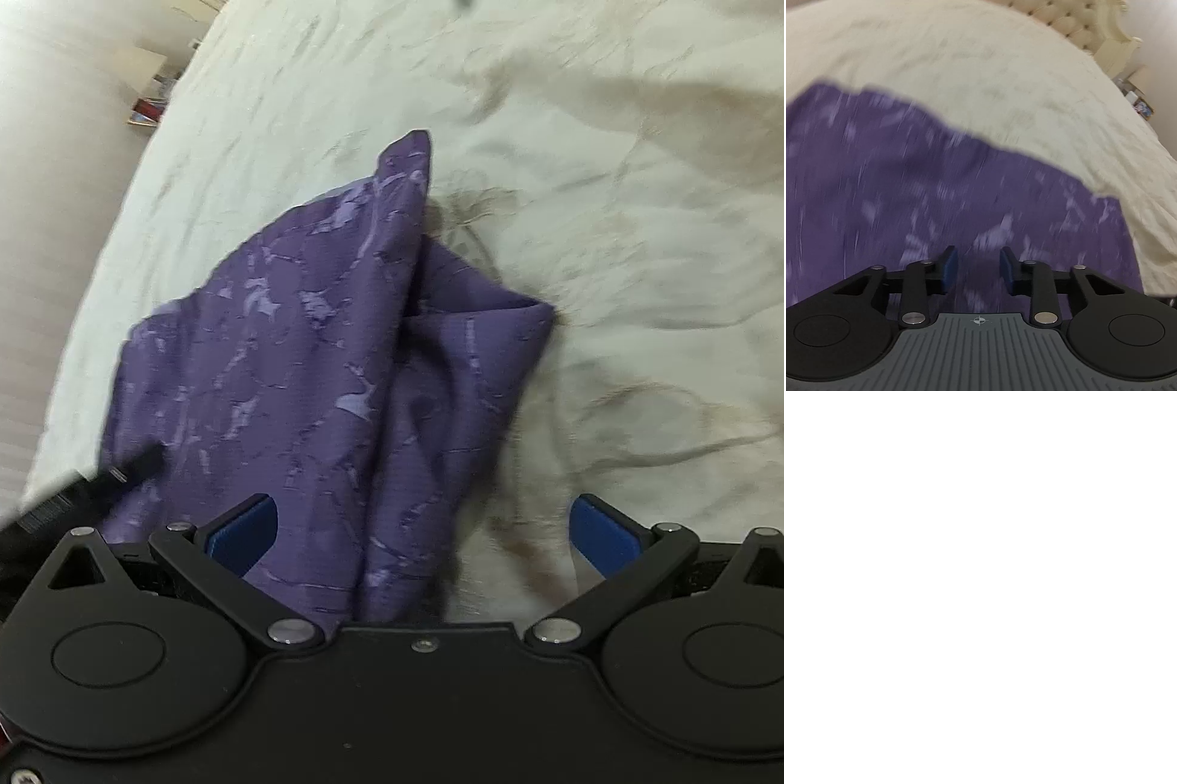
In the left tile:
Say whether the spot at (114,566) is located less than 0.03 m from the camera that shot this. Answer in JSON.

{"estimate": false}

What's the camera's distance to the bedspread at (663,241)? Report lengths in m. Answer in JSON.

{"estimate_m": 0.130}

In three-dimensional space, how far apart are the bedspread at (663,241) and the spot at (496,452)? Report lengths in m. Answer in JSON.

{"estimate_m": 0.099}

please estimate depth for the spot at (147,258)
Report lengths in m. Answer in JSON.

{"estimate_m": 0.553}

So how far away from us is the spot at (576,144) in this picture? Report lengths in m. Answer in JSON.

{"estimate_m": 0.163}

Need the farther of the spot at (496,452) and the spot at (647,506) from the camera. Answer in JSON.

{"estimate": "spot at (496,452)"}

